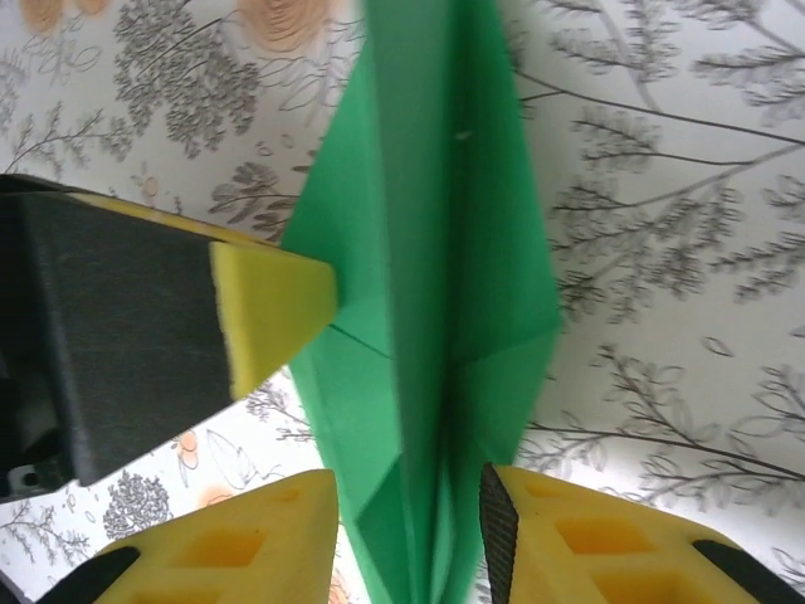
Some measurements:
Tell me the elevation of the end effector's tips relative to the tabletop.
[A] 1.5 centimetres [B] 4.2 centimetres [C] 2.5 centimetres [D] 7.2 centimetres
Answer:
[B]
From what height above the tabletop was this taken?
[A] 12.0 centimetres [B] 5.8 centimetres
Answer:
[A]
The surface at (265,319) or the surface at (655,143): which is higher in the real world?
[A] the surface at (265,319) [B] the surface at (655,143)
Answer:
[A]
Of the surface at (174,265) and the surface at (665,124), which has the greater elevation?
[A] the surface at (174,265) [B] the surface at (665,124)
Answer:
[A]
